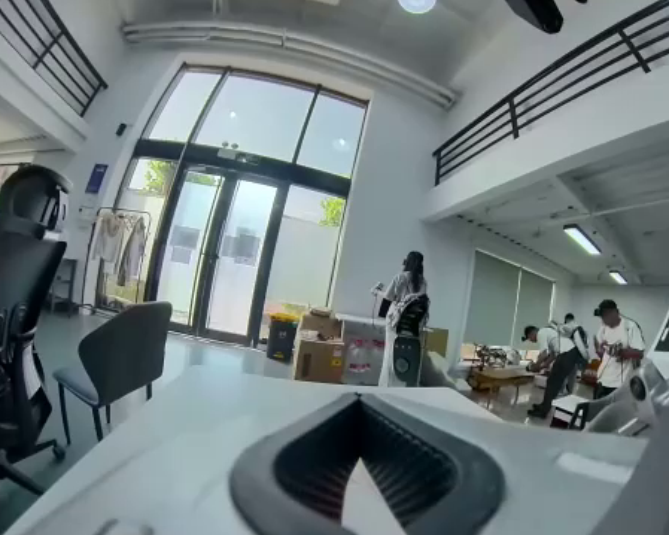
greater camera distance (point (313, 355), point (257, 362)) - Point (257, 362).
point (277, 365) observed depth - 2.47 meters.
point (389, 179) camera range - 3.25 meters.
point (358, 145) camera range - 3.43 meters.
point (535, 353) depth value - 3.77 meters.
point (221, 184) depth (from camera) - 3.03 meters.
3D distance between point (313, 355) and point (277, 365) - 0.64 meters.
